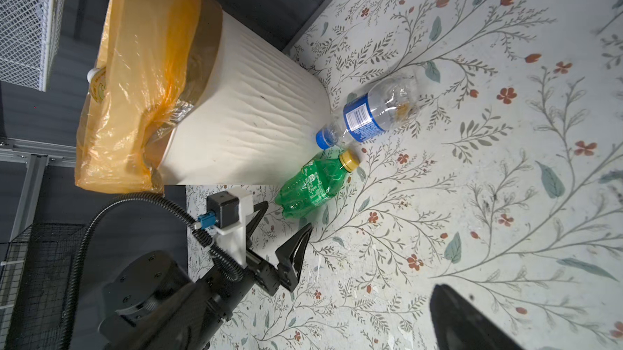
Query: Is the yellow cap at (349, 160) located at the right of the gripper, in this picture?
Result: Yes
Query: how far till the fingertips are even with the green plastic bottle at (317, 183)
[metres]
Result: 0.259 m along the approach axis.
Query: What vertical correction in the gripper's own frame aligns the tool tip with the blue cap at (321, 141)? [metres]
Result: The TCP, moving up or down in the end effector's frame to center on the blue cap at (321, 141), needs to go 0.053 m down.
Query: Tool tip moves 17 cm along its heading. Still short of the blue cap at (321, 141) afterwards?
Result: Yes
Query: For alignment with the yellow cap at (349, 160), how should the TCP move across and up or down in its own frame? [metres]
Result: Aligning the claw with the yellow cap at (349, 160) in the end effector's frame takes 0.051 m to the right and 0.068 m down.
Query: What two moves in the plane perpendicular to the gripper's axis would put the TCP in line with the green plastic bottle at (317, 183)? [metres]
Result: You'd move 0.002 m to the right and 0.108 m down.
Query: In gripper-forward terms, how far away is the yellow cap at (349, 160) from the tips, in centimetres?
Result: 25.5 cm.
